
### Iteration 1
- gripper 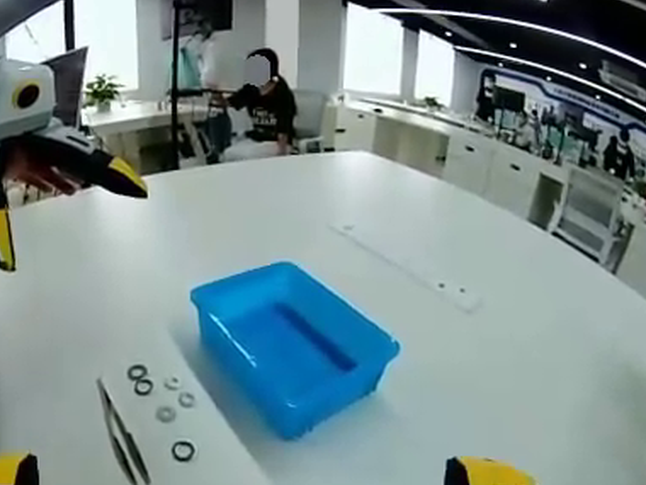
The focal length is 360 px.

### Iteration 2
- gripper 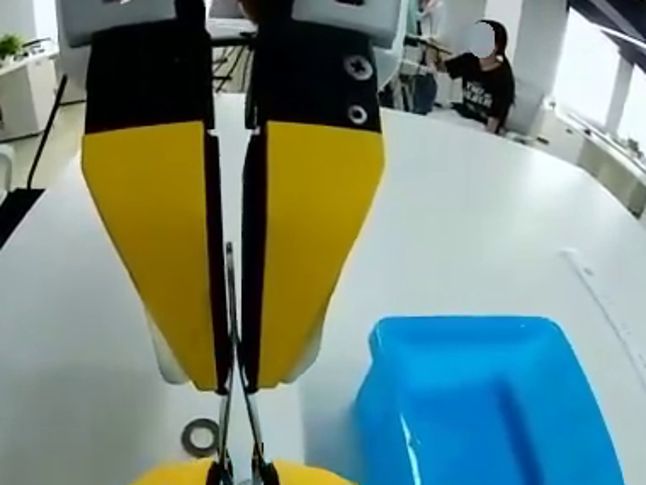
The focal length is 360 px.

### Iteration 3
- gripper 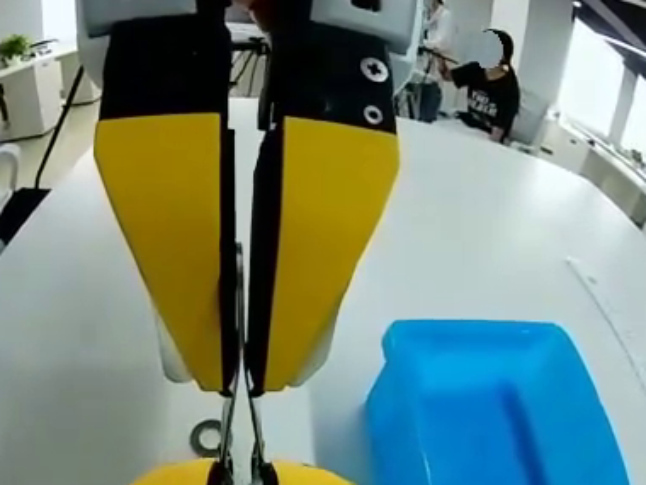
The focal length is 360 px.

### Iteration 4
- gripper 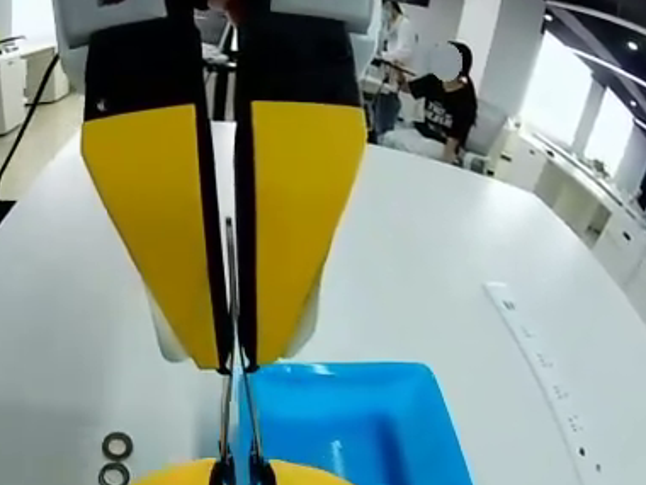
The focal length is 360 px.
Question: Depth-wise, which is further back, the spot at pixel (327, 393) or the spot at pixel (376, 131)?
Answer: the spot at pixel (376, 131)

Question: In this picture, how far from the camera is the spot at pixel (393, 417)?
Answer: approx. 221 millimetres

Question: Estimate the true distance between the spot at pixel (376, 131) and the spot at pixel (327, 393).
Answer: approx. 2416 millimetres

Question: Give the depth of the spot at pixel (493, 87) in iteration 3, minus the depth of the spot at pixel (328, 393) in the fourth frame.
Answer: 1555 millimetres

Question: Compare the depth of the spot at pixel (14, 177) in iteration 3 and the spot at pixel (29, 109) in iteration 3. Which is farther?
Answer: the spot at pixel (29, 109) in iteration 3

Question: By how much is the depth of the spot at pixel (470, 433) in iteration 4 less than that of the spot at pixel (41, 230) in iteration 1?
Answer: 271 millimetres

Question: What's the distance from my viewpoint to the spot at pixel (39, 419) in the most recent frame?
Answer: approx. 149 millimetres

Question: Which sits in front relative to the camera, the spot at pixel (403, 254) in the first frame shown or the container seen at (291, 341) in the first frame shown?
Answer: the container seen at (291, 341) in the first frame shown

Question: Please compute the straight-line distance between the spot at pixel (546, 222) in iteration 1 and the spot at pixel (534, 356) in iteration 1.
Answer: approx. 2543 millimetres

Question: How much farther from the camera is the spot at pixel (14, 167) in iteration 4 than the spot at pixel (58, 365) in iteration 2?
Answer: 1552 millimetres

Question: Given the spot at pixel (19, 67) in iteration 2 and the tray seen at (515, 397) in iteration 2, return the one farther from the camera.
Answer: the spot at pixel (19, 67) in iteration 2

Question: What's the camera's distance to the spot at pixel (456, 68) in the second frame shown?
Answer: approx. 1870 millimetres

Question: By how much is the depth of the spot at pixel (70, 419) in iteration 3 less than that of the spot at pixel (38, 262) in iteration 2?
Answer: 82 millimetres

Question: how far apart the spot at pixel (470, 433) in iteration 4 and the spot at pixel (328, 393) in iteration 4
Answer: approx. 134 millimetres

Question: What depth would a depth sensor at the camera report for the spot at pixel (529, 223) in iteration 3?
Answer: approx. 414 millimetres

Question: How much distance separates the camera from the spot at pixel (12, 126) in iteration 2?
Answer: approx. 2200 millimetres

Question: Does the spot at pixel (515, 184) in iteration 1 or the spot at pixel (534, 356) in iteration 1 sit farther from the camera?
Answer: the spot at pixel (515, 184) in iteration 1

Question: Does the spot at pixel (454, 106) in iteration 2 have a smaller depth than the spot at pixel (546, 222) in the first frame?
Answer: yep

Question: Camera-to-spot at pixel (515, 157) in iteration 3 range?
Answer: approx. 705 millimetres

